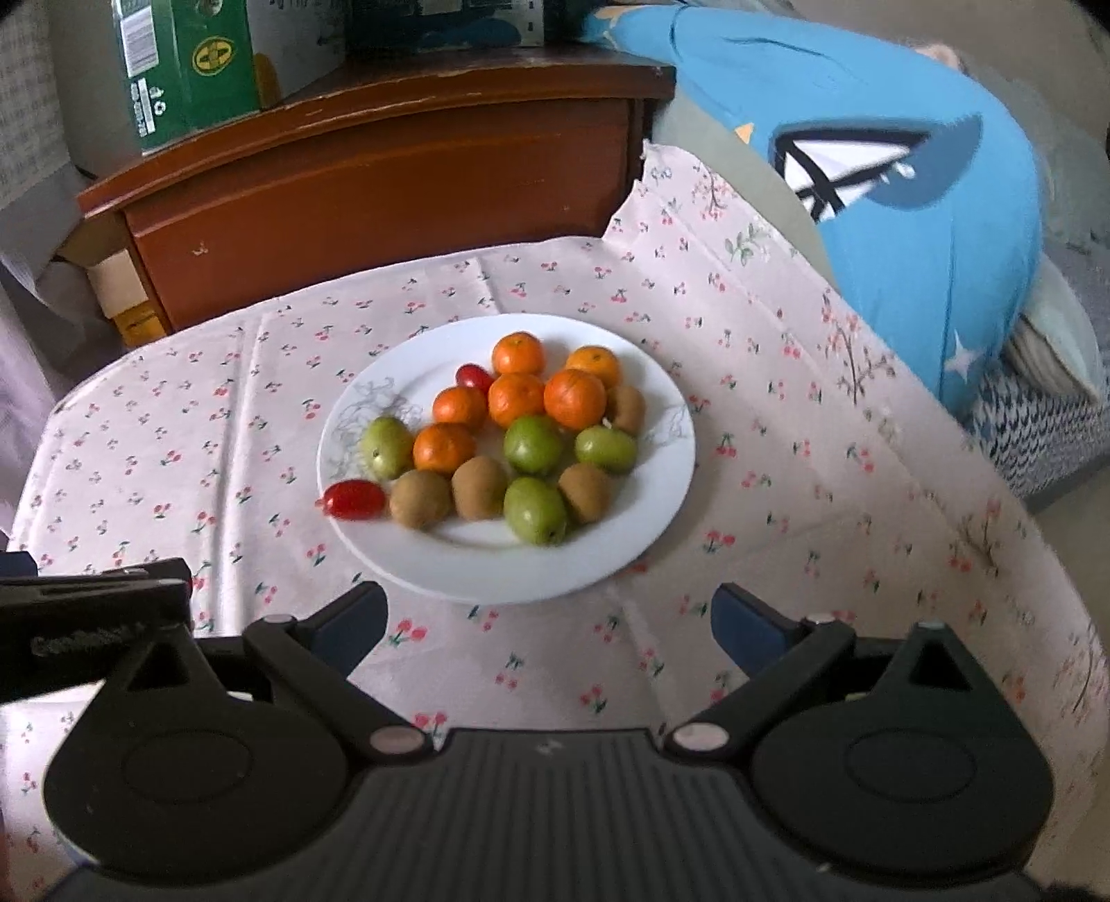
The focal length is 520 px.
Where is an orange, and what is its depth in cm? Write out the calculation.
Position in the image: (576, 399)
Edge pixels: (544, 400), (606, 400)
Size in pixels = 606 - 544 = 62 px
Physical size ~ 3.2 cm
Distance from the camera = focal length * physical size / size in pixels = 520 * 3.2 / 62 = 26.8 cm
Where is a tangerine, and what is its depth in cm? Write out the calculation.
Position in the image: (445, 446)
Edge pixels: (415, 441), (474, 455)
Size in pixels = sqrt((474 - 415)**2 + (455 - 441)**2) = 61 px
Physical size ~ 3.0 cm
Distance from the camera = focal length * physical size / size in pixels = 520 * 3.0 / 61 = 25.6 cm
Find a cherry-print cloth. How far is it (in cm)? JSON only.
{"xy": [838, 492], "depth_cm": 25.6}
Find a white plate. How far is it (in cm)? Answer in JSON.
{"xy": [460, 562], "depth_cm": 22.8}
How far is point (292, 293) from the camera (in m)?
0.38
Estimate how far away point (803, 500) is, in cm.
25.4
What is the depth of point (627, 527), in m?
0.24
